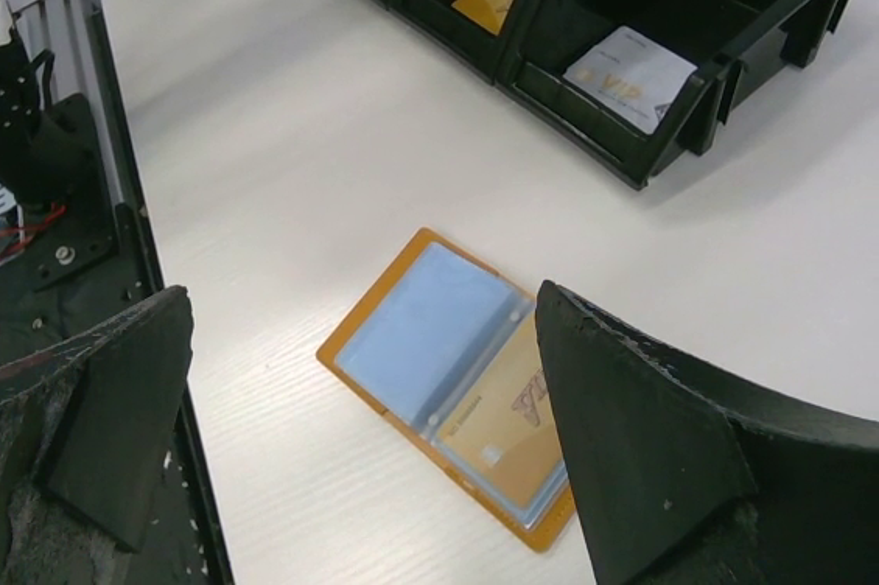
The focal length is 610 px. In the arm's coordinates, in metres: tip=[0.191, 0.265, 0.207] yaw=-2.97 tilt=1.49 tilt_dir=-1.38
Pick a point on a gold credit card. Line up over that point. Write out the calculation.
Gold credit card: at (500, 430)
Spot straight below the gripper: (467, 470)
Gap right in the image ~ 0.017 m
Gap up in the image ~ 0.017 m
Image right, in the arm's axes = (cos(yaw), sin(yaw)) = (cos(-2.97), sin(-2.97)) = (-0.985, -0.171)
Image up, in the arm's axes = (-sin(yaw), cos(yaw)) = (0.171, -0.985)
Move = gap right * image right + gap up * image up = 0.017 * (-0.985, -0.171) + 0.017 * (0.171, -0.985) = (-0.014, -0.020) m
New position = tip + move = (0.191, 0.265) + (-0.014, -0.020) = (0.177, 0.245) m
Length of the move = sqrt((-0.014)**2 + (-0.020)**2) = 0.024 m
Lined up to begin with (within 0.02 m)? 0.024 >= 0.02, so no
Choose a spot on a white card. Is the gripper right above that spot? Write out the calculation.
White card: at (627, 72)
Spot straight below the gripper: (467, 470)
Gap right in the image ~ 0.127 m
Gap up in the image ~ 0.238 m
Image right, in the arm's axes = (cos(yaw), sin(yaw)) = (cos(-2.97), sin(-2.97)) = (-0.985, -0.171)
Image up, in the arm's axes = (-sin(yaw), cos(yaw)) = (0.171, -0.985)
Move = gap right * image right + gap up * image up = 0.127 * (-0.985, -0.171) + 0.238 * (0.171, -0.985) = (-0.084, -0.256) m
New position = tip + move = (0.191, 0.265) + (-0.084, -0.256) = (0.107, 0.009) m
Length of the move = sqrt((-0.084)**2 + (-0.256)**2) = 0.269 m
Lined up (within 0.02 m)? 0.269 >= 0.02, so no
